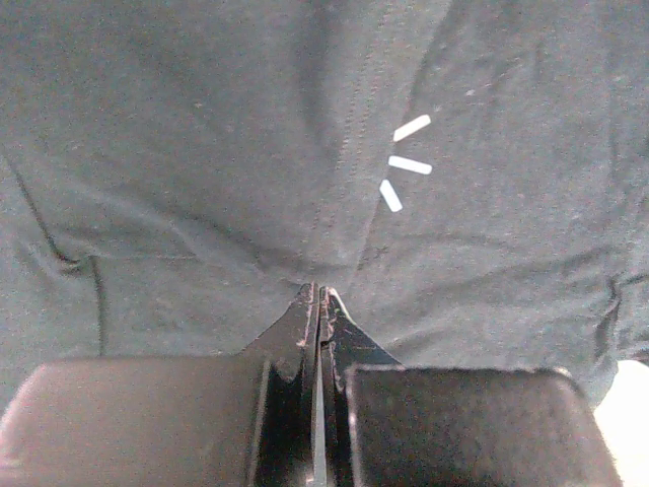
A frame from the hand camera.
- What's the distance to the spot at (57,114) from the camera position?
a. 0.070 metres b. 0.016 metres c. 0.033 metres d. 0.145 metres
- d. 0.145 metres
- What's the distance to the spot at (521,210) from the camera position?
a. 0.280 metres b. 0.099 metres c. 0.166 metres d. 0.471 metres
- c. 0.166 metres
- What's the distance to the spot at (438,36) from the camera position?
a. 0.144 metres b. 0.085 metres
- a. 0.144 metres
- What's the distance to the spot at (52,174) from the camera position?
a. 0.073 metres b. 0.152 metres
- b. 0.152 metres
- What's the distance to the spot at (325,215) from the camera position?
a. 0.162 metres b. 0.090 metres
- a. 0.162 metres
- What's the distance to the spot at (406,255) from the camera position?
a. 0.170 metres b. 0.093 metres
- a. 0.170 metres
